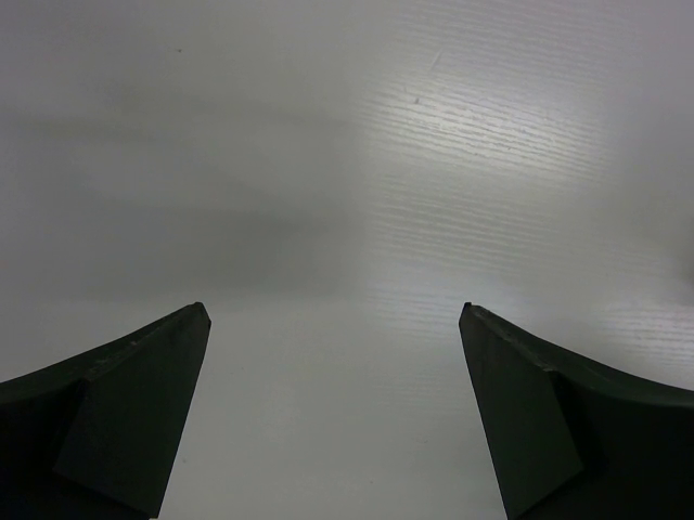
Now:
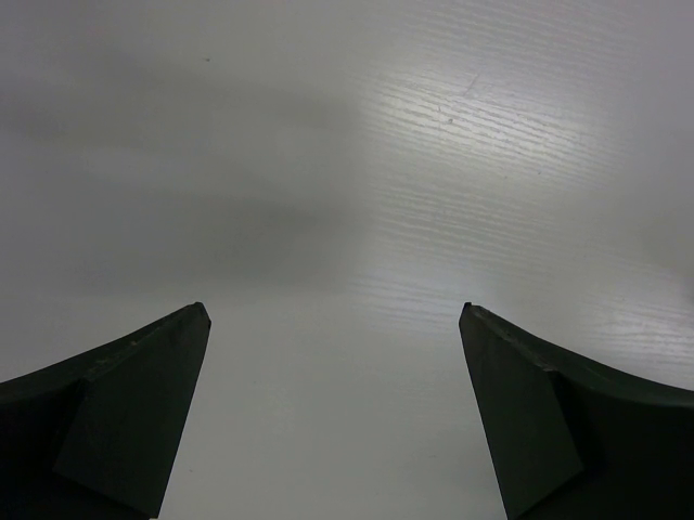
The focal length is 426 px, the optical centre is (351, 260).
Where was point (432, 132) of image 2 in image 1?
[429, 137]
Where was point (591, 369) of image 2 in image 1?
on the gripper
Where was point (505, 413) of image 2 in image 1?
on the gripper
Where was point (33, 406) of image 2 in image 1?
on the gripper
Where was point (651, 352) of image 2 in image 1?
[657, 348]
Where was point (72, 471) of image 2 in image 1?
on the gripper
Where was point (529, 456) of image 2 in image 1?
on the gripper
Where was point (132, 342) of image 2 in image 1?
on the gripper
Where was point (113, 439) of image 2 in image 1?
on the gripper
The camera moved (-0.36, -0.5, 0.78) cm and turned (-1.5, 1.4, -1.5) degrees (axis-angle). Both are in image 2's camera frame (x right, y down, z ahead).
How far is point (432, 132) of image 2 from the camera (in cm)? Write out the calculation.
Same point in image 1: (429, 137)
Lens distortion: small
Corrected for the turn = (429, 137) rotated by (1.5, -1.4, 1.5) degrees = (422, 127)
Disparity in x = 422 - 432 = -10 px
Pixels from centre = 422 - 351 = 71 px
Depth = (focal length × move right - pixels from centre × move ahead) / disparity = (426 × (-0.36) - 71 × 0.78) / (-10) = (-153.36 - 55.38) / (-10) = -208.74 / (-10) = 20.9 cm
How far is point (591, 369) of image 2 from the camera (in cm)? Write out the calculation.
Same point in image 1: it moves with the camera, so can't triangulate
Depth by eye ≈ 8.5 cm
